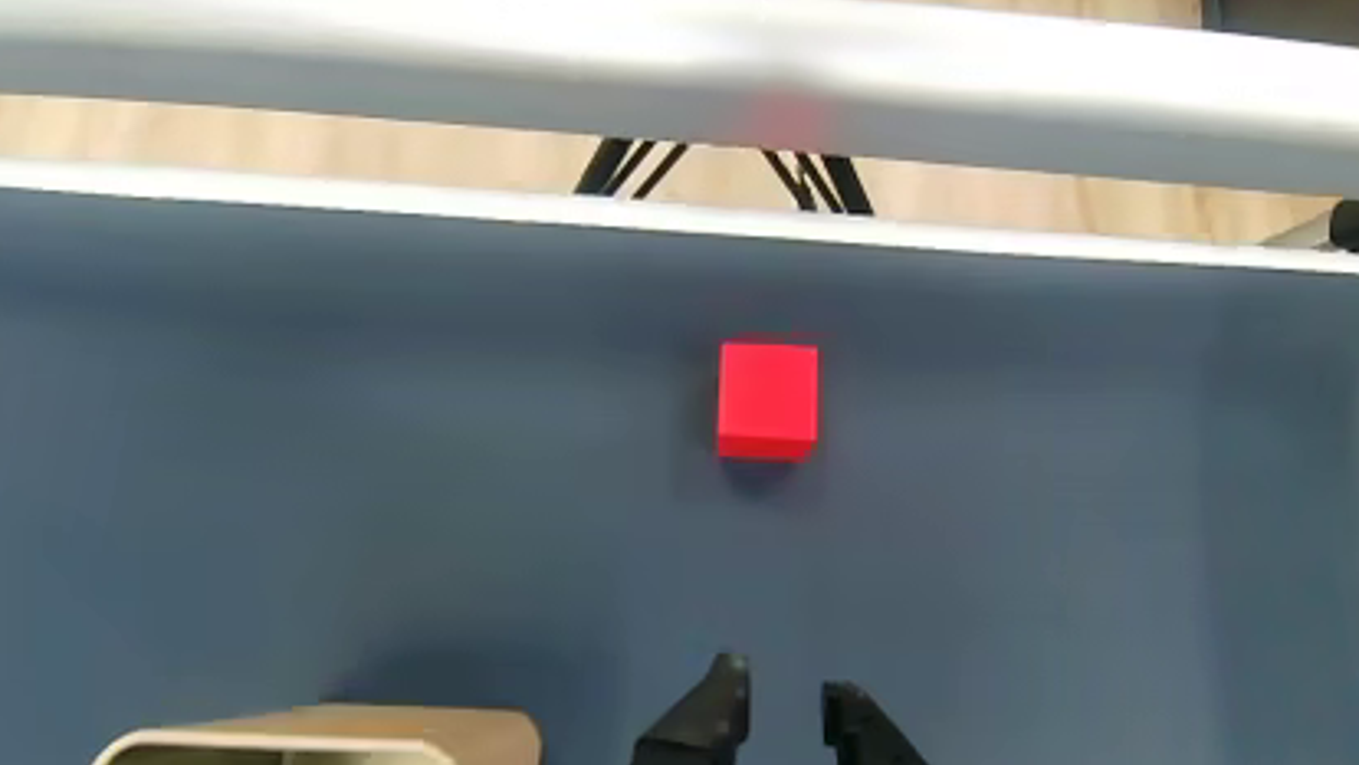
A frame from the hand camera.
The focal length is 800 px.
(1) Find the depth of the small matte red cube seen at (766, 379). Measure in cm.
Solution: roughly 25.2 centimeters
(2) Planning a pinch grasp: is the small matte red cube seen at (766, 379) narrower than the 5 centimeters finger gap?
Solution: yes
